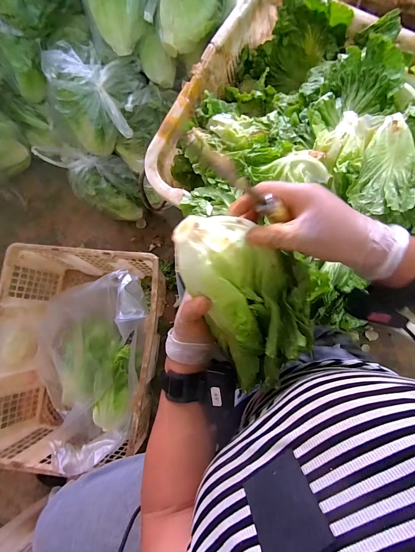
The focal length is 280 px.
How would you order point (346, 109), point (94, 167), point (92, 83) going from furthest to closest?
point (94, 167), point (92, 83), point (346, 109)

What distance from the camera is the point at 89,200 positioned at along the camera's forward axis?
82.9 centimetres

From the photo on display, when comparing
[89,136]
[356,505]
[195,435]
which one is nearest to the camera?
[356,505]

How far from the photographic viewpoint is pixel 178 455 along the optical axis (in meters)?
0.329

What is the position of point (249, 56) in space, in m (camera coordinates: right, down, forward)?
(0.095, -0.452, 0.597)

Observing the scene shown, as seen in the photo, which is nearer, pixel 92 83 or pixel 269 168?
pixel 269 168

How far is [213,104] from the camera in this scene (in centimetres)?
54.5

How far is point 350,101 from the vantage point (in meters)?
0.476

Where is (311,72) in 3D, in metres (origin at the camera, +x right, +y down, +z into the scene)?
(0.202, -0.384, 0.531)

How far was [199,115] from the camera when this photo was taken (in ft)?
1.814

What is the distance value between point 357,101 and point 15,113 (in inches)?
36.76

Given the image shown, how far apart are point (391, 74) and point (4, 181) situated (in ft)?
3.394

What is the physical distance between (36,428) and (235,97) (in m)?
0.905

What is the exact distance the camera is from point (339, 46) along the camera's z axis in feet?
1.746

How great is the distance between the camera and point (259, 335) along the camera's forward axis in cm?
30.8

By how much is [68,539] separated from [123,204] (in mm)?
707

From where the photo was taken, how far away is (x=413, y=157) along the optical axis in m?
0.380

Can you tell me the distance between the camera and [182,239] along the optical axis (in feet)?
0.922

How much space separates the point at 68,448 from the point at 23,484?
491 millimetres

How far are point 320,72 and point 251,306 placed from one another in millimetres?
504

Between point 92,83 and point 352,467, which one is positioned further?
point 92,83

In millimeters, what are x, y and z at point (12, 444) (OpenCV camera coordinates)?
(-445, 396, 686)

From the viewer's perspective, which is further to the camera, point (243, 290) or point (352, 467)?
point (243, 290)
